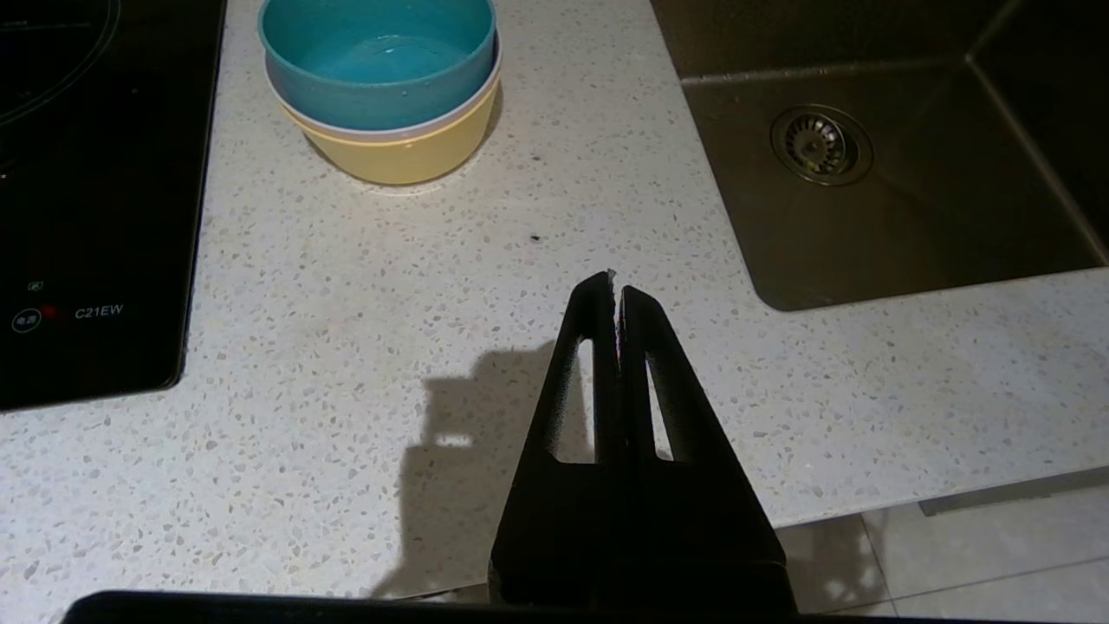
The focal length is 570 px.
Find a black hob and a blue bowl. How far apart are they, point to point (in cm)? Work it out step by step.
Black hob: pixel (109, 61), depth ≈ 36.1 cm
Blue bowl: pixel (383, 63), depth ≈ 34.0 cm
Gap across the image ≈ 18.4 cm
Depth gap = 36.1 - 34.0 = 2.1 cm
Distance = sqrt(gap across the image^2 + depth gap^2) = sqrt(18.4^2 + 2.1^2) = 18.5 cm
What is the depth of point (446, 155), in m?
0.312
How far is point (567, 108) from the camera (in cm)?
36.1
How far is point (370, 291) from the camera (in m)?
0.293
